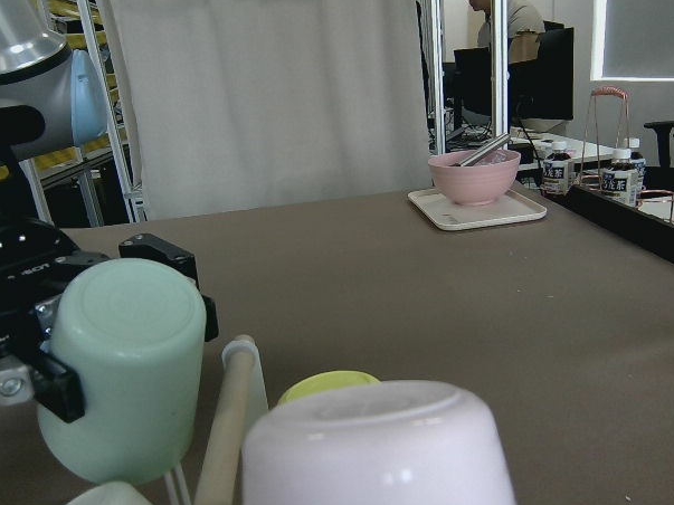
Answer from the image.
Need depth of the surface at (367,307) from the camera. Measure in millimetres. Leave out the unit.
716
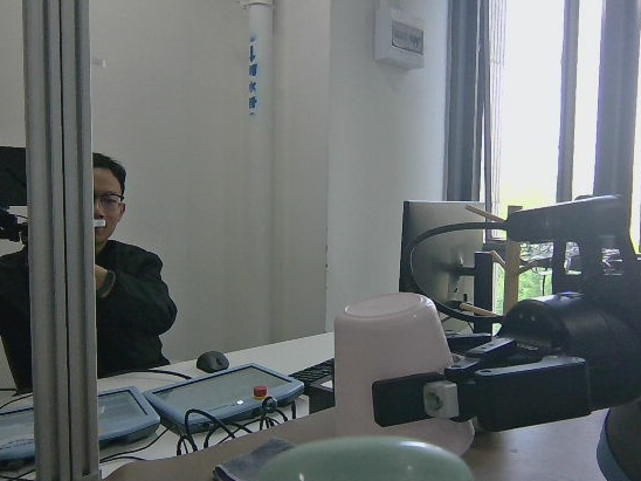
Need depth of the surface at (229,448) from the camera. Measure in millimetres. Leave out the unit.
750
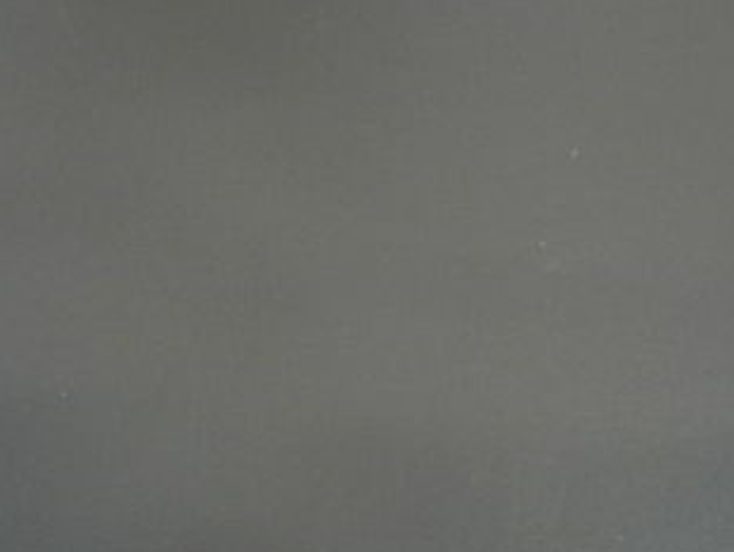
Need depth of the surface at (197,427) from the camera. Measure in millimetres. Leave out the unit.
300
